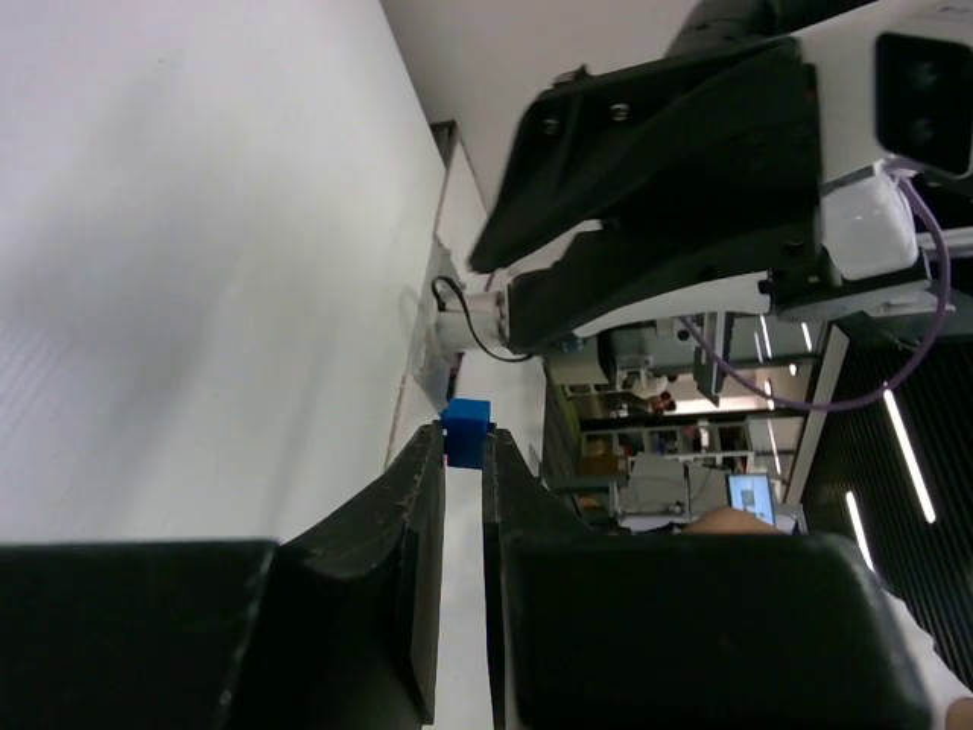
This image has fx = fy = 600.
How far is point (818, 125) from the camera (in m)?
0.21
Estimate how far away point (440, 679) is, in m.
0.62
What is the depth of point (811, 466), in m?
4.91
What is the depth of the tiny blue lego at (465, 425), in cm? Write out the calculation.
Actual span: about 1.7 cm
Edges: (465, 399), (465, 467)
Span in pixels = 467 - 399 = 68 px
Distance from the camera = focal length * actual span / span in pixels = 600 * 1.7 / 68 = 15.0 cm
